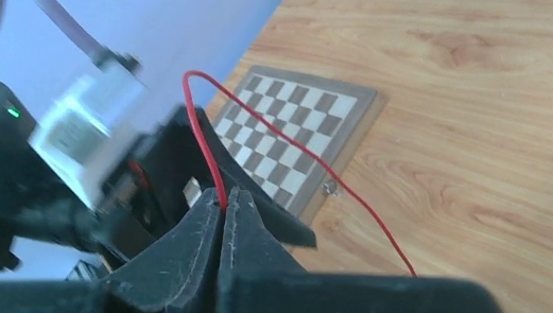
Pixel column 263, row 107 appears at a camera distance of 738 mm.
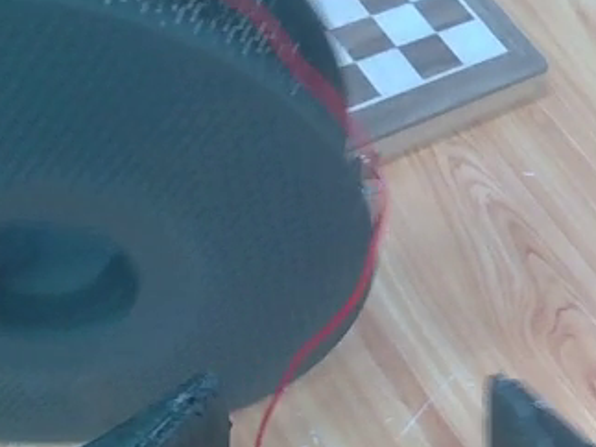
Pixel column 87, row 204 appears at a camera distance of 208 mm.
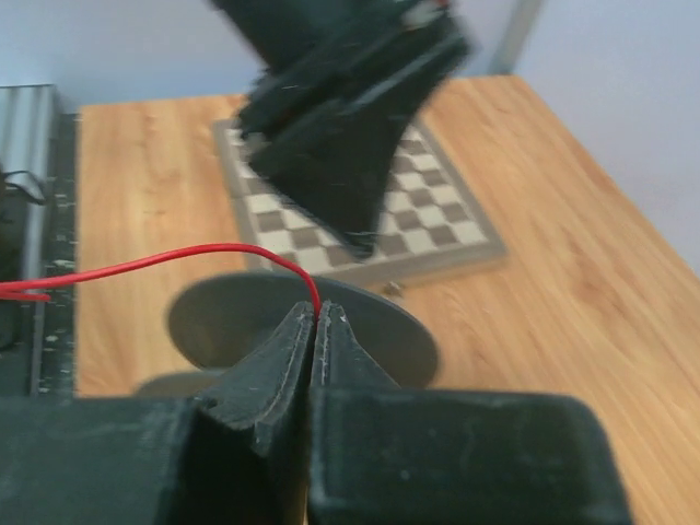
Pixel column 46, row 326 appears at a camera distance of 445 mm.
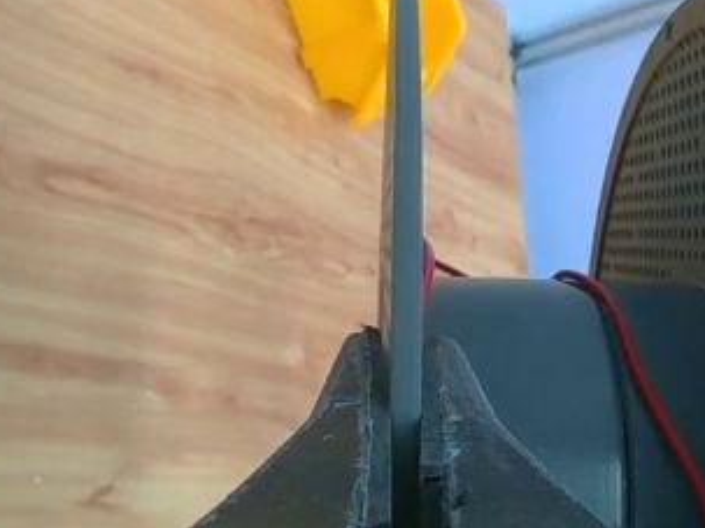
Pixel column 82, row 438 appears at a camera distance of 499 mm.
